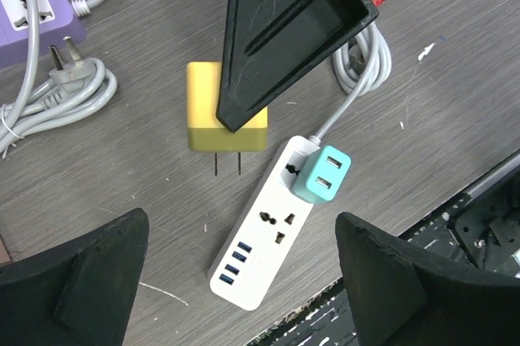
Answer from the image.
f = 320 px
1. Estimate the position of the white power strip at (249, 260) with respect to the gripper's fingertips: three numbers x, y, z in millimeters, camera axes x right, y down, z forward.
(6, 51, 129)
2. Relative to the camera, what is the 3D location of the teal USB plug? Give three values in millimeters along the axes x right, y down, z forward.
(63, -13, 247)
